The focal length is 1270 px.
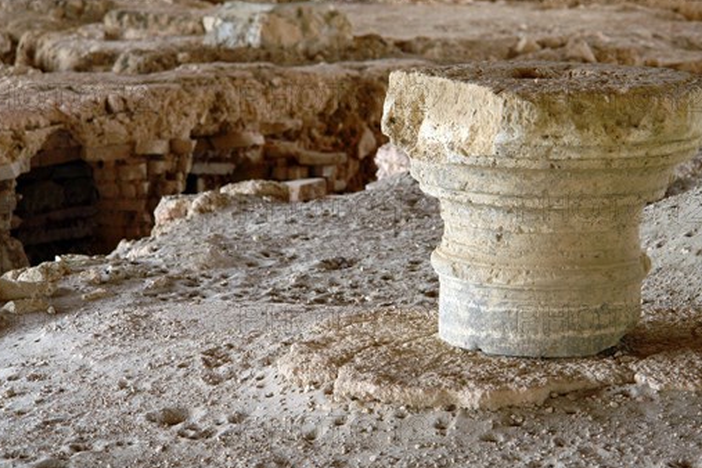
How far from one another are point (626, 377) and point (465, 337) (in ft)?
1.92

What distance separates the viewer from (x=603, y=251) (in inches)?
164

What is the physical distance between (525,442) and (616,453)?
0.27m

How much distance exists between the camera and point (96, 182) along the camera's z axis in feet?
32.7

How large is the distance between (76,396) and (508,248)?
1.63 meters

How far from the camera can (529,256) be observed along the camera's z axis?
413cm

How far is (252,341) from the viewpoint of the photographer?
15.9ft

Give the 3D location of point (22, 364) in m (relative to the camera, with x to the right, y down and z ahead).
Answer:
(-1.29, 0.51, 5.02)

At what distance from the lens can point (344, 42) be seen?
11.9 meters

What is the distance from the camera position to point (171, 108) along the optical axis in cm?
987

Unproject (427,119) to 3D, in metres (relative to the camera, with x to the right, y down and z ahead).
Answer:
(0.25, -0.38, 4.19)

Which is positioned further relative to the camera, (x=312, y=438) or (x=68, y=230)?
(x=68, y=230)

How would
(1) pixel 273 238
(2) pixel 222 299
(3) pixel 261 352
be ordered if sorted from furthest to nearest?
(1) pixel 273 238 > (2) pixel 222 299 > (3) pixel 261 352

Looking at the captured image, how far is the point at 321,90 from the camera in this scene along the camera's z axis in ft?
35.1

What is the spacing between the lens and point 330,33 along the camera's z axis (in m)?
11.7

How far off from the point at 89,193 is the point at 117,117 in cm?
93

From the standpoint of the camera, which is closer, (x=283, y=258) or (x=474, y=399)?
(x=474, y=399)

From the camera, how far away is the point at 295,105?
10.6m

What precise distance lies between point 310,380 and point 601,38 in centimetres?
947

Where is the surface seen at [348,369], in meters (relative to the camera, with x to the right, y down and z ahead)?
(-0.01, 0.43, 4.09)

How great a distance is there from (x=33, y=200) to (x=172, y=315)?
4.90 meters

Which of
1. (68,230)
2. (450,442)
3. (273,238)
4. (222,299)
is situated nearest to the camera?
(450,442)

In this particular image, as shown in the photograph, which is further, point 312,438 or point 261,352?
point 261,352
